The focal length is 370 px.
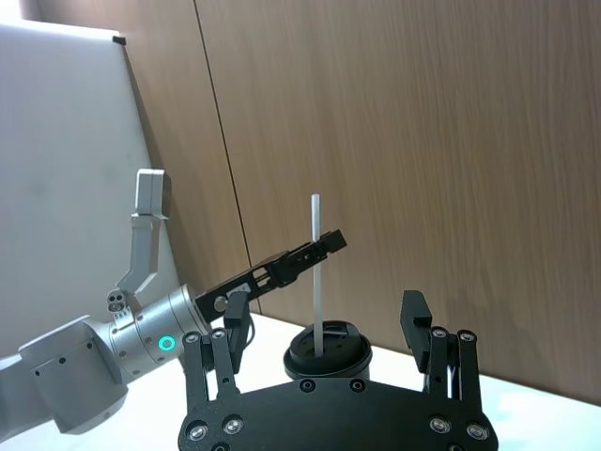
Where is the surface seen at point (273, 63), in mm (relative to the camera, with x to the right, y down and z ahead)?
(-34, -227, 515)

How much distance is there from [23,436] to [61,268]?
0.352 meters

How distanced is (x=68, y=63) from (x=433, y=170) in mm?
762

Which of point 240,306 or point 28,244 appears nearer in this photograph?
point 240,306

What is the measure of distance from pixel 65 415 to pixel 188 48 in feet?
1.921

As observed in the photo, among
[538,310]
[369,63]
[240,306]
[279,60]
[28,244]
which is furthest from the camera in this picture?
[28,244]

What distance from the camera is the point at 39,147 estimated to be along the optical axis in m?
0.730

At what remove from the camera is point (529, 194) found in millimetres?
340

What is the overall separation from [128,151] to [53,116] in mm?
157

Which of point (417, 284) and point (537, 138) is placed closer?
point (537, 138)

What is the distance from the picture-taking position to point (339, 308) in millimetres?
585

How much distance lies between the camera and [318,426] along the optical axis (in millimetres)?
101

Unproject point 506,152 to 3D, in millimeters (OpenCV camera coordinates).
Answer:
(194, -68, 343)

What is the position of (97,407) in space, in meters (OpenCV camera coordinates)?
(-0.155, 0.140, 0.283)

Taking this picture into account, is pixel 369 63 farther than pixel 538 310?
Yes

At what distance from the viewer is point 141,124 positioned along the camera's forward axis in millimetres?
864

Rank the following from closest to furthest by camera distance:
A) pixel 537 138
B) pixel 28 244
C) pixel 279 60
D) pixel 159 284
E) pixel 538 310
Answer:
pixel 537 138
pixel 538 310
pixel 279 60
pixel 28 244
pixel 159 284

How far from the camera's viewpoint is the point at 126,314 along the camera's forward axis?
1.015 ft

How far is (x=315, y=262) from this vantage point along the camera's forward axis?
12.91 inches

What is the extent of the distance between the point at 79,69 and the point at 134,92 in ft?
0.377

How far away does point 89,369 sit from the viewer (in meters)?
0.285

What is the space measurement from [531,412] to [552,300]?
111mm

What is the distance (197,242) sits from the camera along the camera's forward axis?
864 mm
